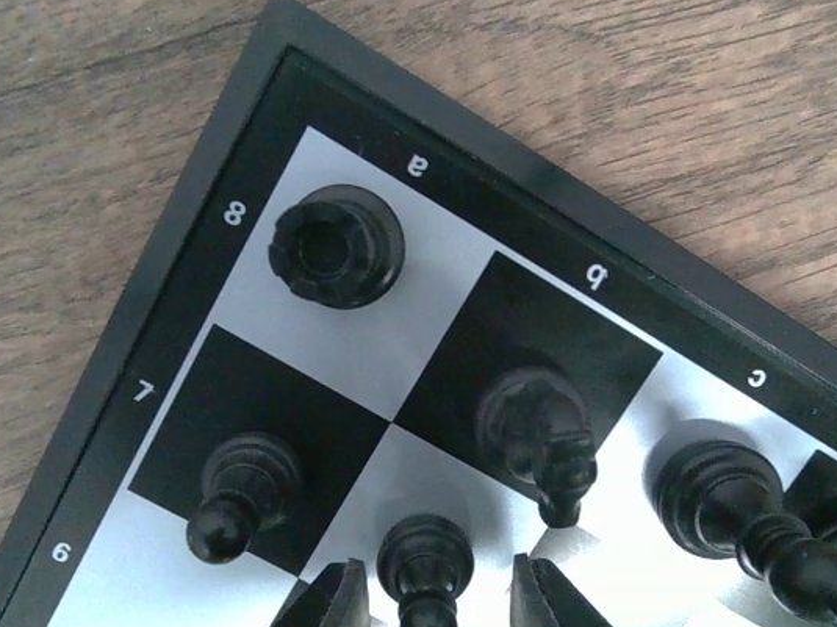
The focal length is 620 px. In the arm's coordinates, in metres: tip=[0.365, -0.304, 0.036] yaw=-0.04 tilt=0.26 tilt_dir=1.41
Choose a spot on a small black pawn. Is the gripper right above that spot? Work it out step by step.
Small black pawn: pixel (426, 555)
Where the gripper would land: (441, 595)
Gap right in the image ≈ -0.002 m
Gap up in the image ≈ 0.007 m
Image right, in the arm's axes = (cos(yaw), sin(yaw)) = (cos(-0.04), sin(-0.04)) = (0.999, -0.040)
Image up, in the arm's axes = (-sin(yaw), cos(yaw)) = (0.040, 0.999)
Move = gap right × image right + gap up × image up = -0.002 × (0.999, -0.040) + 0.007 × (0.040, 0.999) = (-0.002, 0.007) m
New position = tip + move = (0.365, -0.304) + (-0.002, 0.007) = (0.363, -0.297) m
Distance to move = √((-0.002)² + 0.007²) = 0.007 m
Lined up (within 0.02 m)? 0.007 < 0.02, so yes
